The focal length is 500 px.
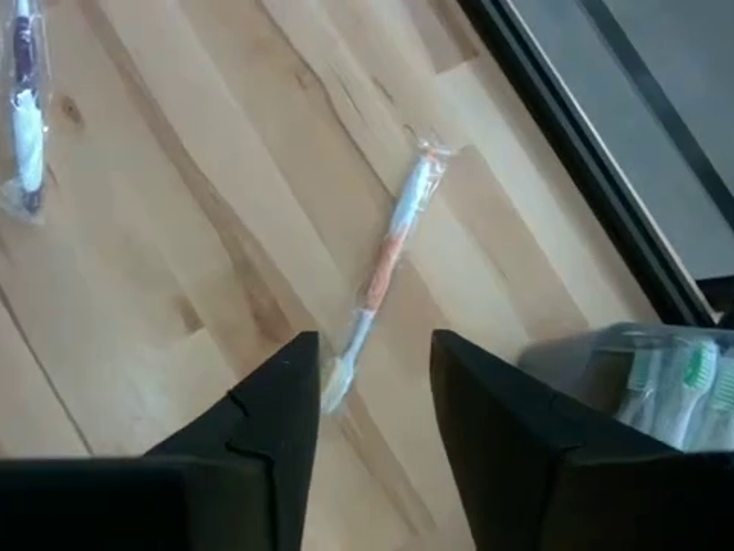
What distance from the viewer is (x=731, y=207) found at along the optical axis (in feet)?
5.05

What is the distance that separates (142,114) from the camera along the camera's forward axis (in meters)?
0.30

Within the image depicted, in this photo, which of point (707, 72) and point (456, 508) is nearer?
point (456, 508)

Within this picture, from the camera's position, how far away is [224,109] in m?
0.31

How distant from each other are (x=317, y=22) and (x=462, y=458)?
32.7 cm

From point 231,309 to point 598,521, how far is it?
26.2 centimetres

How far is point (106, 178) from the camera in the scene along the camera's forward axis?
28.8 centimetres

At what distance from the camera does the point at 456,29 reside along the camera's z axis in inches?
14.38

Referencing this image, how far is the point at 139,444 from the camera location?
10.60 inches

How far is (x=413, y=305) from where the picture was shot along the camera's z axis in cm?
32.2

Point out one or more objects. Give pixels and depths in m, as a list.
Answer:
- single orange-and-white toothbrush [386,268]: 0.315 m

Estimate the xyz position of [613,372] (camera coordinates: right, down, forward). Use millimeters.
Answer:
(160, 63, 333)

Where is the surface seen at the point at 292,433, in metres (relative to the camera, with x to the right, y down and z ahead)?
(-0.011, 0.023, 0.073)

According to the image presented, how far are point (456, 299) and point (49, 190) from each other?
256mm

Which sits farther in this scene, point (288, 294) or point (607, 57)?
point (607, 57)

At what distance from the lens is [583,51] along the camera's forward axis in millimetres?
1517

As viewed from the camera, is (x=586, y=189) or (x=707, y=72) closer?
(x=586, y=189)

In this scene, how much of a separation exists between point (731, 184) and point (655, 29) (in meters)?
0.53
